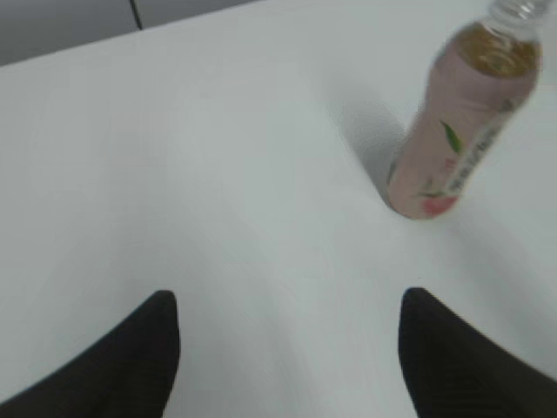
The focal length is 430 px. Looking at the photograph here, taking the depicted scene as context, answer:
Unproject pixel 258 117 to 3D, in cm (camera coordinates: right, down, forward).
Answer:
(-2.1, -8.1, 45.5)

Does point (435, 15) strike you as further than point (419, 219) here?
Yes

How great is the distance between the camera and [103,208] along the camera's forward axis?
39.9 cm

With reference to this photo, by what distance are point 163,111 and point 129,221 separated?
0.14m

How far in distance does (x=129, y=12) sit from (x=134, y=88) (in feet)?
0.61

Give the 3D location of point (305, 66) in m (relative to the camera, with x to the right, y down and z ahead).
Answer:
(0.031, -0.147, 0.496)

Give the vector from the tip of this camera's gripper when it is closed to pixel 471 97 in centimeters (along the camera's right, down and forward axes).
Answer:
(11.3, -9.3, 14.0)

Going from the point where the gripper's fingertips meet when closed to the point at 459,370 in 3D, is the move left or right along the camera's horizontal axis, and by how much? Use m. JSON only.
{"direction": "right", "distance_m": 0.033}

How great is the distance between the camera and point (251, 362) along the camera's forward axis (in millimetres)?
326

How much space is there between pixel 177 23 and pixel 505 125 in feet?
1.35

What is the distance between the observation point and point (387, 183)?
0.40m

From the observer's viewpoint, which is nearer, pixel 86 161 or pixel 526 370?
pixel 526 370

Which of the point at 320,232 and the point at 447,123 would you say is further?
the point at 320,232

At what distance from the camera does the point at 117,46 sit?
20.45 inches

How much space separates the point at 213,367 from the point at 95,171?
0.22 m

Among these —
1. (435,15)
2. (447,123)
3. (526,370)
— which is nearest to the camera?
(526,370)

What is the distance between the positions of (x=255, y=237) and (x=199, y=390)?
0.13 m

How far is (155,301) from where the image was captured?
10.9cm

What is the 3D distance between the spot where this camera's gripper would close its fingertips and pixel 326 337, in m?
0.23

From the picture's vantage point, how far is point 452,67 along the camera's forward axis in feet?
0.86

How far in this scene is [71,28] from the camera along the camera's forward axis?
592mm

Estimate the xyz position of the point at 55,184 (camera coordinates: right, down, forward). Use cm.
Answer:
(-21.4, -1.0, 41.5)

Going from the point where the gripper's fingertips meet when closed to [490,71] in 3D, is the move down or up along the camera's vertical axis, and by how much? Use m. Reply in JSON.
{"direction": "up", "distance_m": 0.105}

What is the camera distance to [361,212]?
0.39 metres

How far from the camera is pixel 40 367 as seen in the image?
327 millimetres

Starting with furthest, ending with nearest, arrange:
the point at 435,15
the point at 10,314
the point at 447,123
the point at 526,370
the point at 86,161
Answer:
1. the point at 435,15
2. the point at 86,161
3. the point at 10,314
4. the point at 447,123
5. the point at 526,370

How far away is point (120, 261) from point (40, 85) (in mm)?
251
